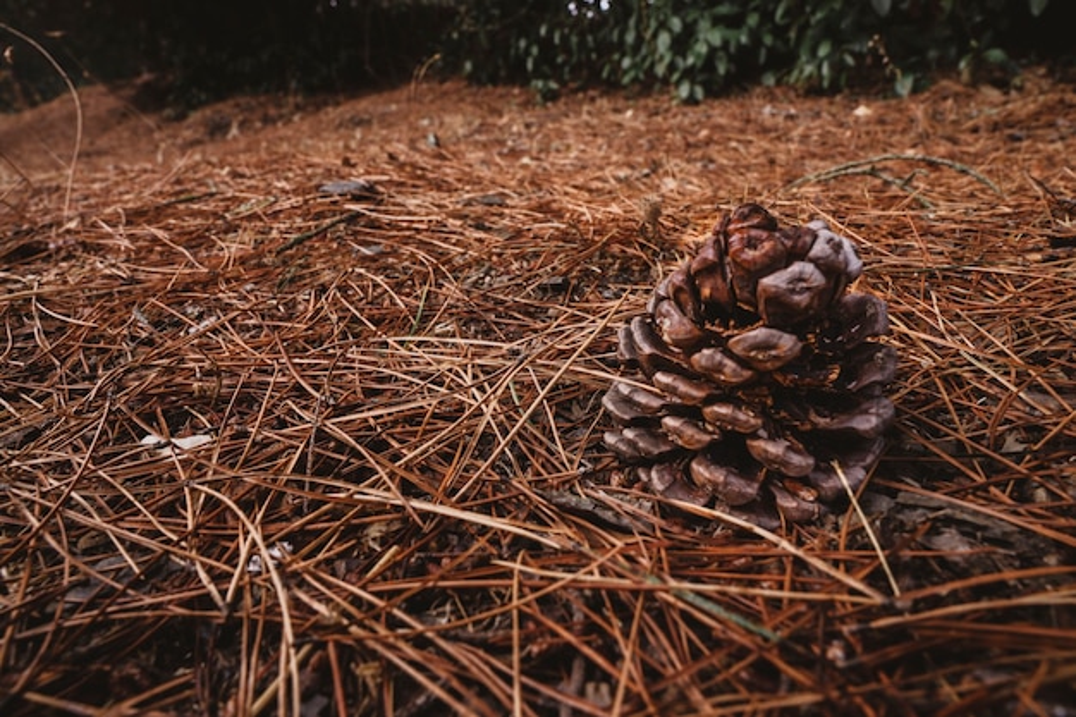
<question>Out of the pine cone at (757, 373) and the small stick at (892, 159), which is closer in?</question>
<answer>pine cone</answer>
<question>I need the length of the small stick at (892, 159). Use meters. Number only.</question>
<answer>0.156</answer>
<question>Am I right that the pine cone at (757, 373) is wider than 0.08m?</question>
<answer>yep</answer>
